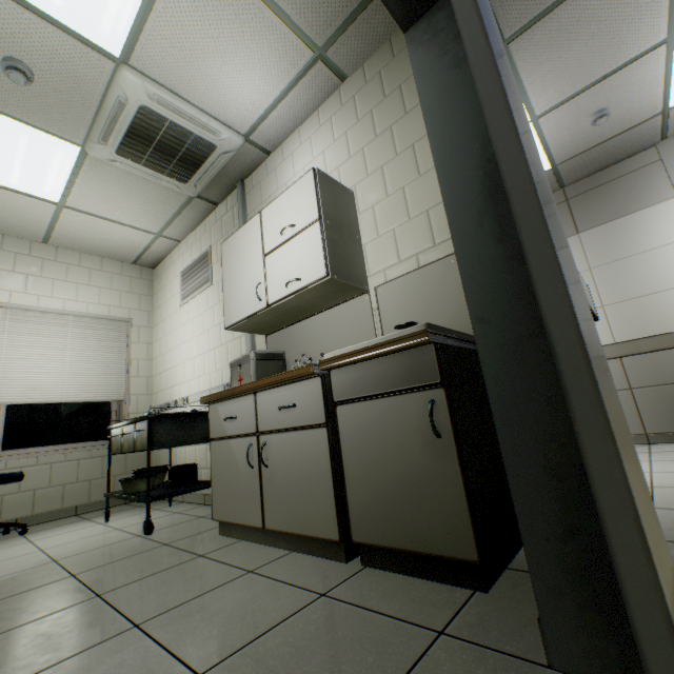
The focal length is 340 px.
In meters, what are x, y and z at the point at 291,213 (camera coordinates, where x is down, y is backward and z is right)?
(-0.86, -2.35, -0.32)

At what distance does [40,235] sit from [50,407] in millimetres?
2086

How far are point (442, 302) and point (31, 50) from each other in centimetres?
318

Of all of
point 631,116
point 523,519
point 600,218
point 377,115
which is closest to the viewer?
point 523,519

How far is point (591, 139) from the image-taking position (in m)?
3.70

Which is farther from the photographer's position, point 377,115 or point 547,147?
point 547,147

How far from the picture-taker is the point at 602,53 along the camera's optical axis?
9.07 feet

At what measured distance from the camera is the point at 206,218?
13.7ft

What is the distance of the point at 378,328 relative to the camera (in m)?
2.26

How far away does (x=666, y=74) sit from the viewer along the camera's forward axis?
304 cm

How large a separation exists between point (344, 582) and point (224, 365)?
2.56m

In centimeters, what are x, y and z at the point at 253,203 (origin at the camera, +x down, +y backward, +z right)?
(-138, -348, -87)

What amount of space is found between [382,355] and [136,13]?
105 inches

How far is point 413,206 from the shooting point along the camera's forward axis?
2172 mm

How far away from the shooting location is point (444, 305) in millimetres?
1945

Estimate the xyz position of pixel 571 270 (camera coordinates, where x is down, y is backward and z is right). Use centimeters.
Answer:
(-15, -76, 53)

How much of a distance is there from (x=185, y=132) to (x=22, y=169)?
1.67 meters

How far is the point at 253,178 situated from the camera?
3535mm

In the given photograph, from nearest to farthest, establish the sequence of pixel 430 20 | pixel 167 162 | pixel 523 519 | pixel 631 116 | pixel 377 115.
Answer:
1. pixel 523 519
2. pixel 430 20
3. pixel 377 115
4. pixel 167 162
5. pixel 631 116

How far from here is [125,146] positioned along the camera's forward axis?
117 inches

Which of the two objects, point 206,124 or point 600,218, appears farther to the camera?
point 600,218

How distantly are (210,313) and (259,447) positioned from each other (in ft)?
7.43

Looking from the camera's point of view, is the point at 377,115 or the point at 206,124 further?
the point at 206,124
